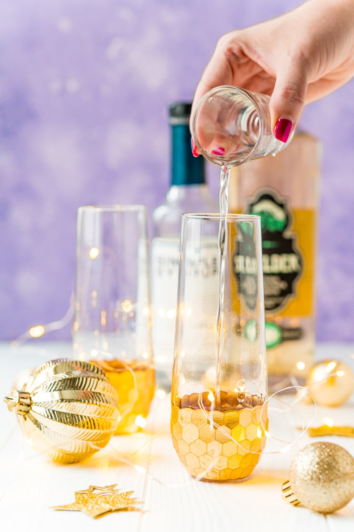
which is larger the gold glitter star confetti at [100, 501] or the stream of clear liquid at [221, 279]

The stream of clear liquid, in real size.

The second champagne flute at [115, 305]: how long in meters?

Maybe 0.163 metres.

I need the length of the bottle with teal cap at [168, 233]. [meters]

I'd guess 0.237 metres.

